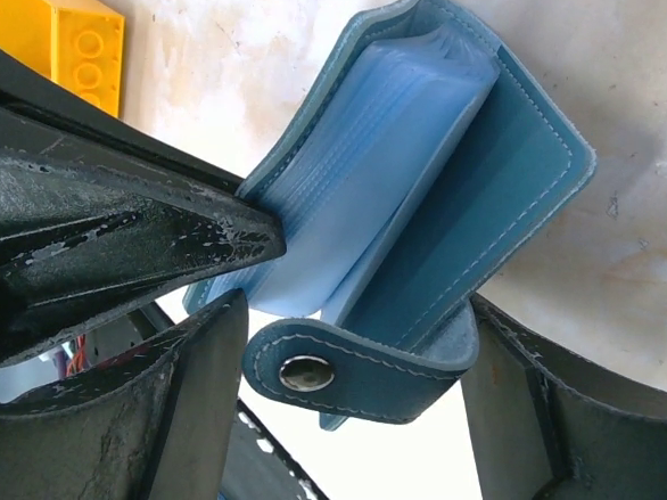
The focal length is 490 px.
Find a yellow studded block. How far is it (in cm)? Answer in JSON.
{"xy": [59, 32], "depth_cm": 23.2}
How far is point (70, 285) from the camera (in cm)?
12.0
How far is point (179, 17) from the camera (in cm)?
23.1
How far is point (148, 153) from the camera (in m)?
0.11
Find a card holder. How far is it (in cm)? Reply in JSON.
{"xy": [428, 158], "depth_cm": 10.7}
